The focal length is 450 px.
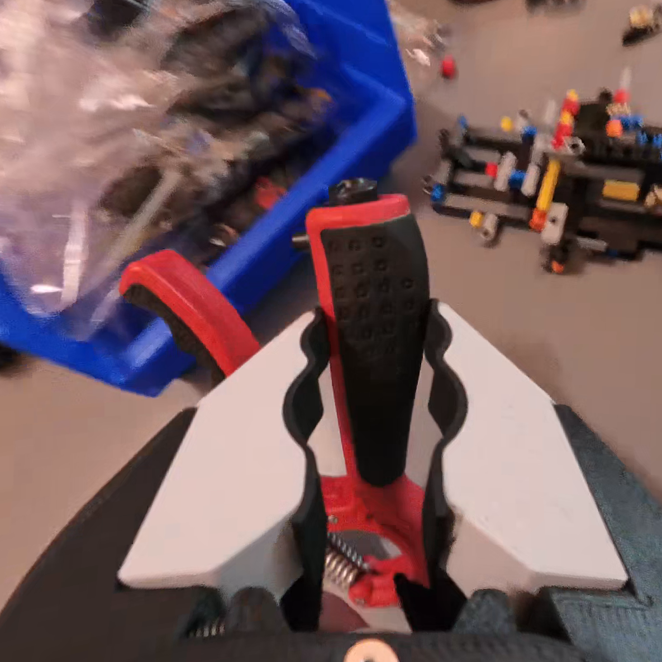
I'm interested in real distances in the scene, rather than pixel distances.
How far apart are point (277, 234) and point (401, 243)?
0.118 metres

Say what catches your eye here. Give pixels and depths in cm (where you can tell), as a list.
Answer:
- blue bin (331, 15): 23.2 cm
- grey table (593, 404): 20.0 cm
- clear plastic bag (30, 84)

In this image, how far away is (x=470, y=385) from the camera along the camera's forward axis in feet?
0.312

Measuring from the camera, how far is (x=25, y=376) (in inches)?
12.27

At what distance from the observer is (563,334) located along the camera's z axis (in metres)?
0.216

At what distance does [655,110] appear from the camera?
0.246m

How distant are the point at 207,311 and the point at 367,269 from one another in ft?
0.185

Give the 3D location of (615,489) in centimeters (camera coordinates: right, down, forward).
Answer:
(4.7, 2.7, 6.9)

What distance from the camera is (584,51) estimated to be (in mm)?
276

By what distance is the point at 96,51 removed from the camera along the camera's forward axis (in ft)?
0.708

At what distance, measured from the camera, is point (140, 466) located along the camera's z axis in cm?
8.2

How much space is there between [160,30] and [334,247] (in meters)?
0.156

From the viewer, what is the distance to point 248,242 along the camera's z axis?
0.230 metres

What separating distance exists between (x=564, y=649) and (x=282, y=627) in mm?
34

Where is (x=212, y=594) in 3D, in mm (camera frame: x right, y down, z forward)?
(-16, 37, 62)
